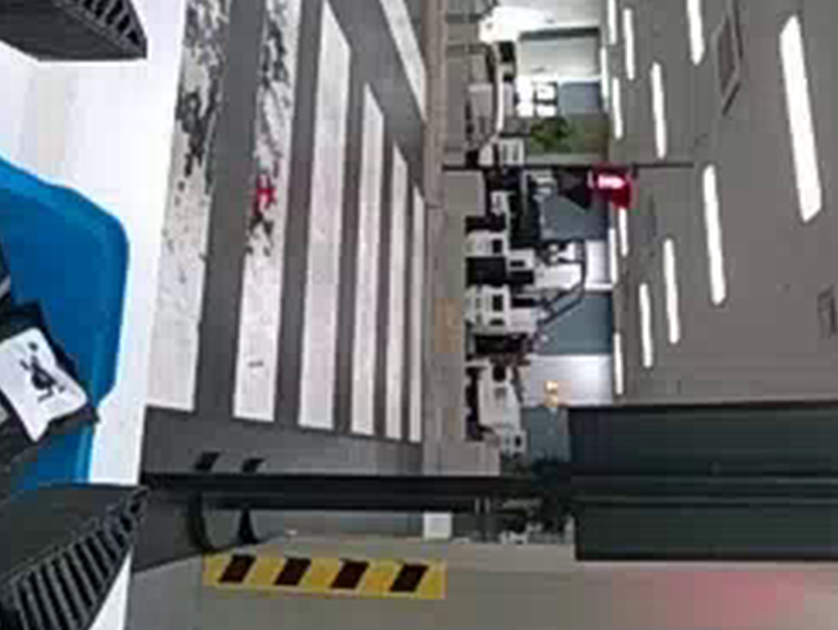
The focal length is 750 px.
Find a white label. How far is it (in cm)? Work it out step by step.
Position in the image: (35, 385)
Opposite edges: (5, 342), (59, 417)
Size in pixels = √((59 - 5)² + (417 - 342)²) = 92 px
True size ≈ 5.3 cm
Depth = focal length · true size / size in pixels = 750 · 5.3 / 92 = 43.2 cm
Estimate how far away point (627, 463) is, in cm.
162.3
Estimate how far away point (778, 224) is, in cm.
500.2
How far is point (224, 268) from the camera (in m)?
2.657
